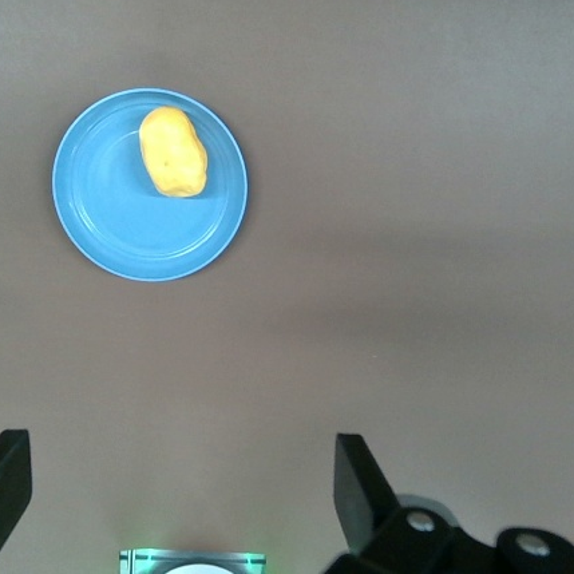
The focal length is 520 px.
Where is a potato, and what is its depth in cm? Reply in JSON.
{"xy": [173, 153], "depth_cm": 49.3}
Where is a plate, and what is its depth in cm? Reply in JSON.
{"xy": [125, 220], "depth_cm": 55.3}
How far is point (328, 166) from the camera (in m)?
0.553
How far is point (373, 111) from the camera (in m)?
0.539
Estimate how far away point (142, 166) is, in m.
0.540
